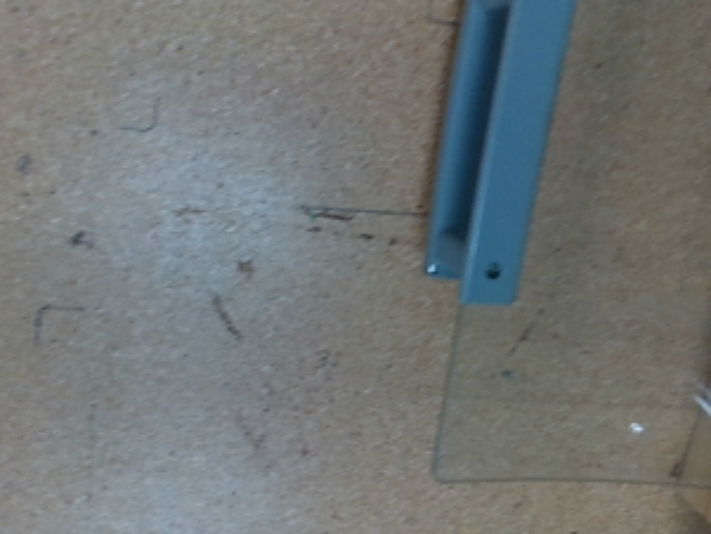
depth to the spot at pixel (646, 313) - 14.6 inches
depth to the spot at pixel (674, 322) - 14.8 inches
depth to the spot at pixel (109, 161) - 12.2 inches
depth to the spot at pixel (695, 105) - 13.6 inches
